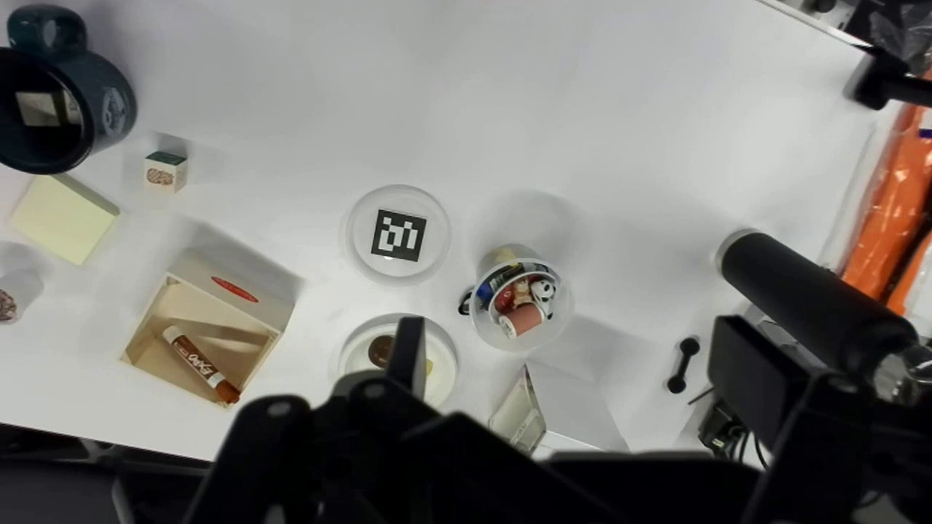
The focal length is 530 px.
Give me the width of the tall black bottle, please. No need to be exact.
8 cm
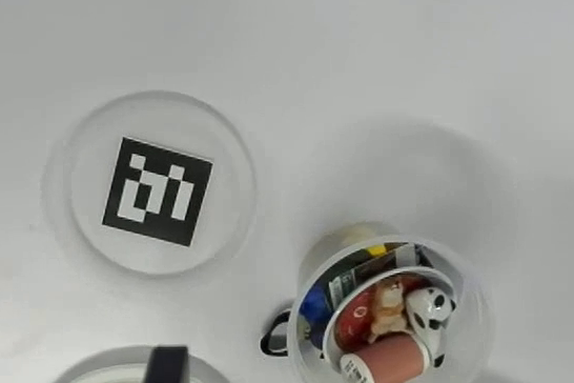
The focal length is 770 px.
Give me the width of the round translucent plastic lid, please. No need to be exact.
12 cm
